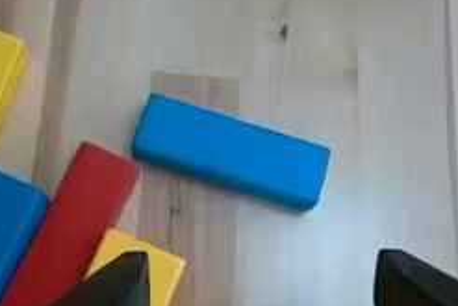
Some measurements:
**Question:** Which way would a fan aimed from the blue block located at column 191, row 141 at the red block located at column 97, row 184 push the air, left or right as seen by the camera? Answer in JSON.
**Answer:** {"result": "left"}

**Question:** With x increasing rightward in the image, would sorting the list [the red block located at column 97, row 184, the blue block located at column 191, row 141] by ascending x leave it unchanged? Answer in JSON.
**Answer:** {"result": "yes"}

